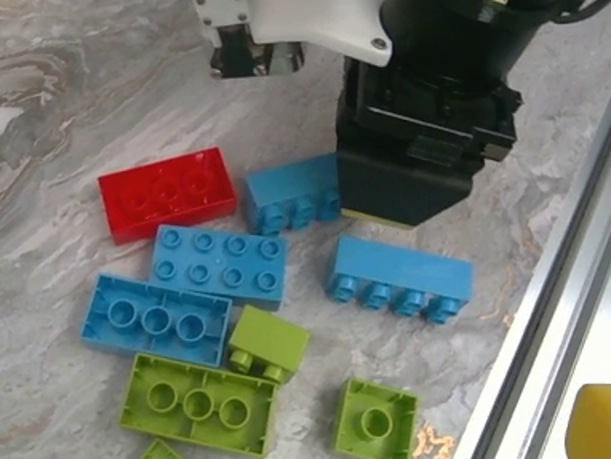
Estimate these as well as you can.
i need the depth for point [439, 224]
34.5 cm
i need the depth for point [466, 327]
32.5 cm
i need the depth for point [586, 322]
33.7 cm
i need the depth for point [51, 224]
31.5 cm
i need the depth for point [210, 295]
29.6 cm
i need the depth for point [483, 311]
33.0 cm
